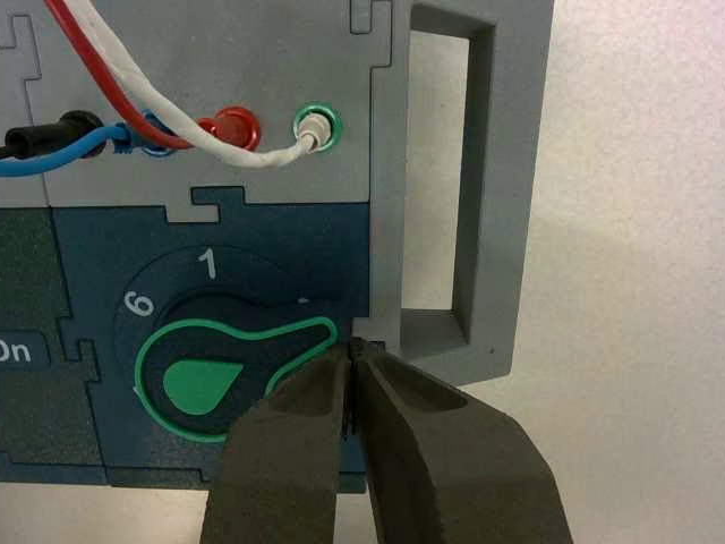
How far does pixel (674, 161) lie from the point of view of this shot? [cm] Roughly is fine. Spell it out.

Twenty-three centimetres

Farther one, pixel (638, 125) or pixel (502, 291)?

Pixel (638, 125)

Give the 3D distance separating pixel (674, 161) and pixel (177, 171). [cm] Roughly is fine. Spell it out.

Twenty-two centimetres

